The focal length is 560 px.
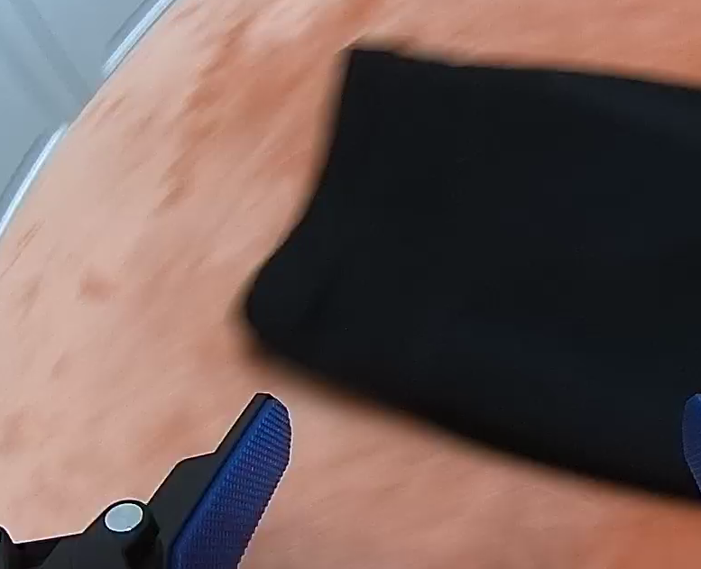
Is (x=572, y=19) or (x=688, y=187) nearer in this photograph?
(x=688, y=187)

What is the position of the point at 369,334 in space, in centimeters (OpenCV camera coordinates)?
(0.7, 1.9, 21.4)

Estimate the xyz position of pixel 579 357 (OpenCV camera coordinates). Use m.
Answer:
(0.084, 0.028, 0.194)

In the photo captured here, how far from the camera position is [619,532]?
173 millimetres

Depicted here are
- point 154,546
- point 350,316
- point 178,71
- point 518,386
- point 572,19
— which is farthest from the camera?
point 178,71

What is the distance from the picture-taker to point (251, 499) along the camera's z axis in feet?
0.33

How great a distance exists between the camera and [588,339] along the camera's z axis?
0.20 metres

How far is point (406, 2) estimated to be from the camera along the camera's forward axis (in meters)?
0.32

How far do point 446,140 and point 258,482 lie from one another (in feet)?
0.58

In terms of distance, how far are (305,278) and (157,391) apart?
0.09 metres

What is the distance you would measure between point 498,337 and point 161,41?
31.3cm

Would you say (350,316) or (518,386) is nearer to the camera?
(518,386)

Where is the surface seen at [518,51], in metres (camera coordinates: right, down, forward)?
(0.091, -0.133, 0.287)

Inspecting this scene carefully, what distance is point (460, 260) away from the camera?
21.8 cm

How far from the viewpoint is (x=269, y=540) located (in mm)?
200

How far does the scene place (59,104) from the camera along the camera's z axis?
2.945ft

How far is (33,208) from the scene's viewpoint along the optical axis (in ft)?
1.03

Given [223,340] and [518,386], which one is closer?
[518,386]

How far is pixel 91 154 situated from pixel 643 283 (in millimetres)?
316

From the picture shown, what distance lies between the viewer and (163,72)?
0.34 meters

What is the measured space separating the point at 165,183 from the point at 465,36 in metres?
0.19

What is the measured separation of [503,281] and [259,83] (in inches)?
7.47

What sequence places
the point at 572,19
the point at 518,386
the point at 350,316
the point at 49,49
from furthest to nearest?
the point at 49,49 > the point at 572,19 > the point at 350,316 > the point at 518,386
